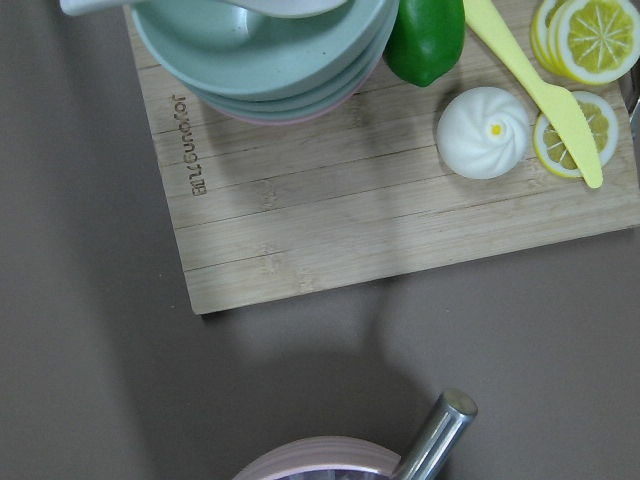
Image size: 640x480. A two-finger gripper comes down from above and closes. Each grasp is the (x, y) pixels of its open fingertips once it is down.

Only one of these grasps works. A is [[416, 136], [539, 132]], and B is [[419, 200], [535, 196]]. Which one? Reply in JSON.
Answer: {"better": "A", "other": "misses"}

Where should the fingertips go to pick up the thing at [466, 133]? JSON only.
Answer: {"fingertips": [[458, 77], [494, 191]]}

